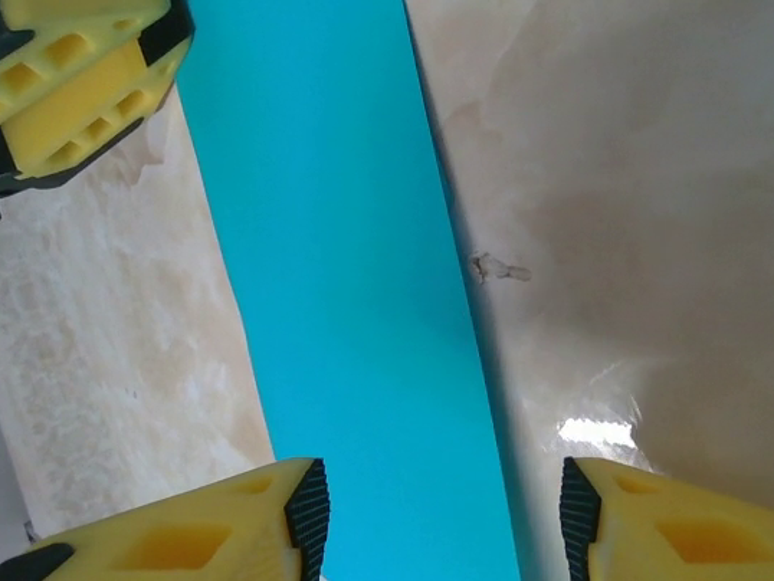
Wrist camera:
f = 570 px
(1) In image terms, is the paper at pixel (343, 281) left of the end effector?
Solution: yep
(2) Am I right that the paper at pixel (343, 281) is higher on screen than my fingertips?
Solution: Yep.
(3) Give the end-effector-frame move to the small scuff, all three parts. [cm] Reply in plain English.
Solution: 0.9cm to the right, 2.5cm up and 3.1cm forward to get there.
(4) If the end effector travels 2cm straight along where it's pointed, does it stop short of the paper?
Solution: yep
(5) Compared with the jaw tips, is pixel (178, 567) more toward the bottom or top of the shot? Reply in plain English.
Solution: Pixel (178, 567) is closer to the bottom edge than the jaw tips.
